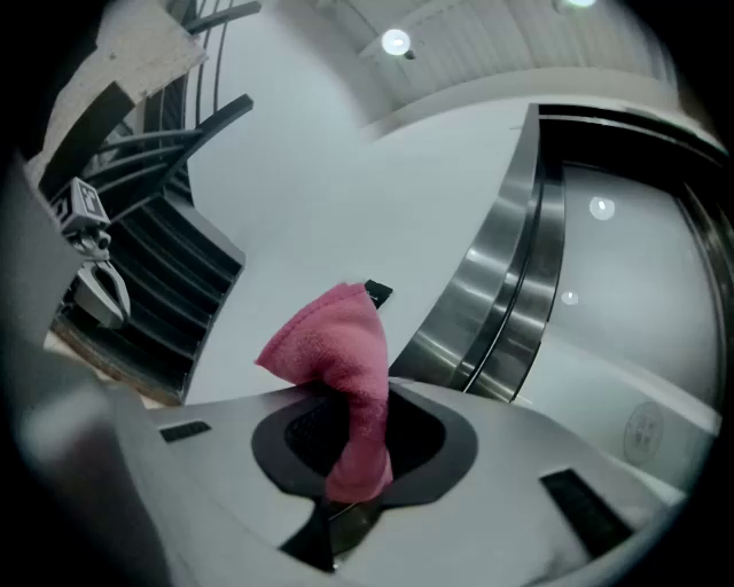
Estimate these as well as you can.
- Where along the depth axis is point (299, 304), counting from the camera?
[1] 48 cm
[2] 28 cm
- [1] 48 cm
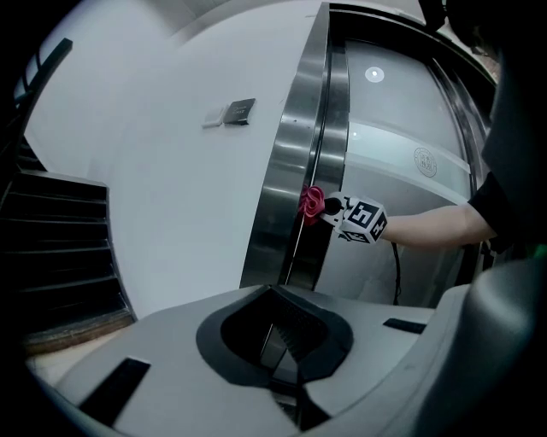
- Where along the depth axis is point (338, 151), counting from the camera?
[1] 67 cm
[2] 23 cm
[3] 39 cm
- [3] 39 cm
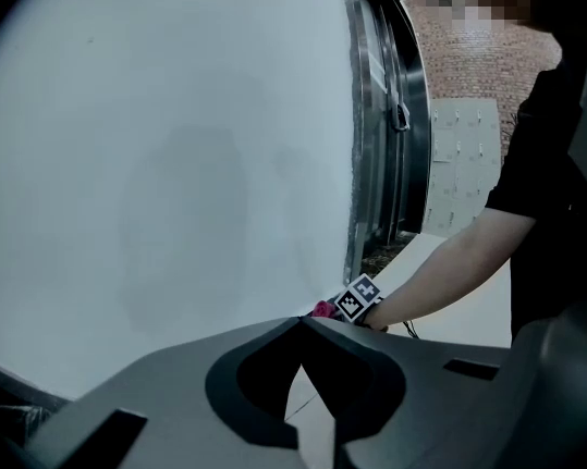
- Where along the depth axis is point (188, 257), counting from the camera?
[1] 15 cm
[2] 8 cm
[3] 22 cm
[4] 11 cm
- [3] 22 cm
